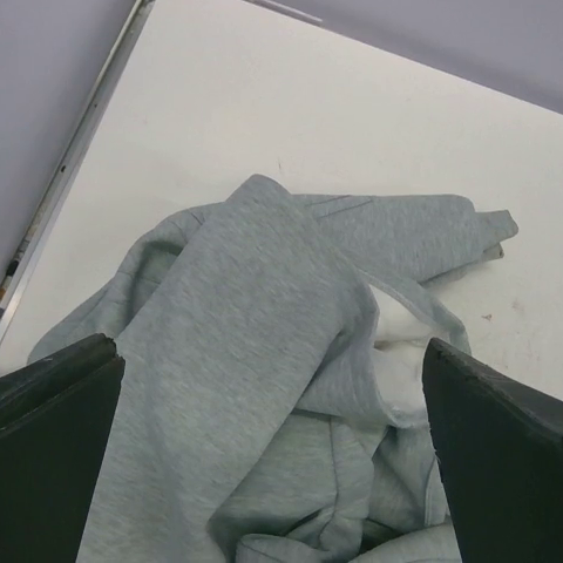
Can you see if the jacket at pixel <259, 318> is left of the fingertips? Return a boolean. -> true
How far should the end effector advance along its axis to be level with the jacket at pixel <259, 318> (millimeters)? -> 139
